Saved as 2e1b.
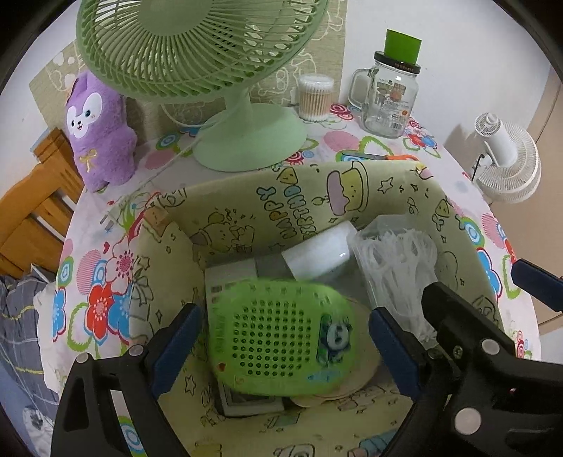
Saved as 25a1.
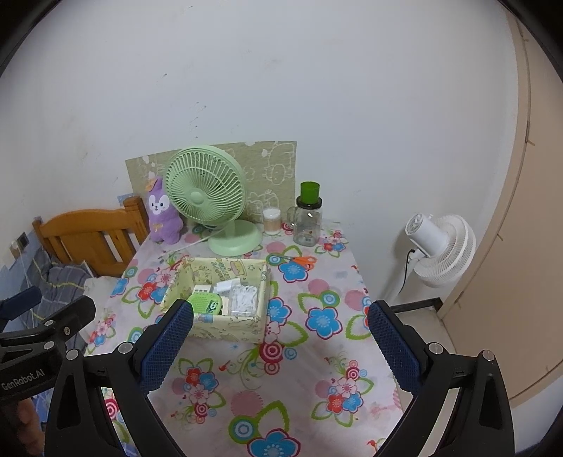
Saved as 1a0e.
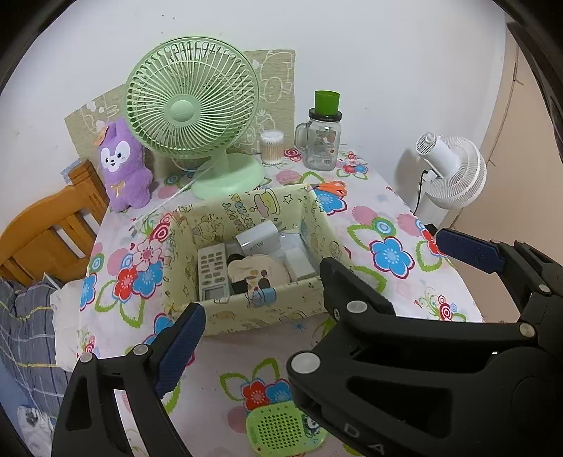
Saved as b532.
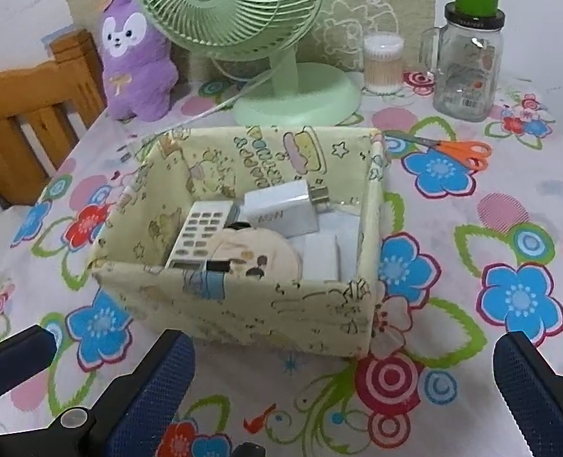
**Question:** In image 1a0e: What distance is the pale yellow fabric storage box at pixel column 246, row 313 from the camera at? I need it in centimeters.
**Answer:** 20.5 cm from the camera.

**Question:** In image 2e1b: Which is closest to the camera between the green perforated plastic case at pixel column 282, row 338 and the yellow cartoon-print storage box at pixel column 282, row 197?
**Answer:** The green perforated plastic case, I think.

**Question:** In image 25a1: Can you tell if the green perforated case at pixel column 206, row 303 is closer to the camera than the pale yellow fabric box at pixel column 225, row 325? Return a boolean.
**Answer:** False

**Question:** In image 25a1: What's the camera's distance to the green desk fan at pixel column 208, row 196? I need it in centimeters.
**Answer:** It's roughly 45.8 cm from the lens.

